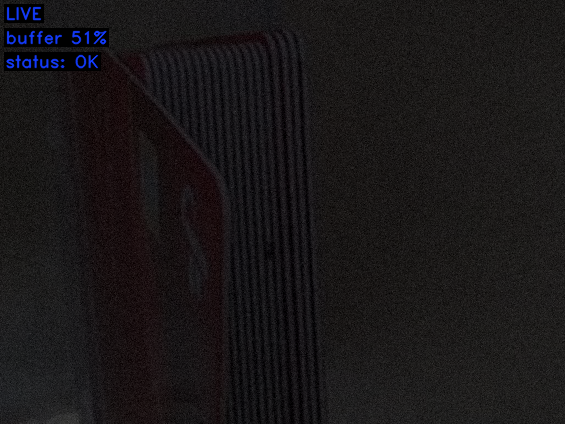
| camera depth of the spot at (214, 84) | 9.2 cm |
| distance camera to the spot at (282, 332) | 9.5 cm |
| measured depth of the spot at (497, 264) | 17.0 cm |
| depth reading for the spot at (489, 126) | 16.5 cm |
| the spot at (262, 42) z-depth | 9.1 cm |
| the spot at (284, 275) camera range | 9.4 cm |
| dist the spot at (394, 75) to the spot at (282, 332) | 8.4 cm |
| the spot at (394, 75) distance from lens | 16.6 cm |
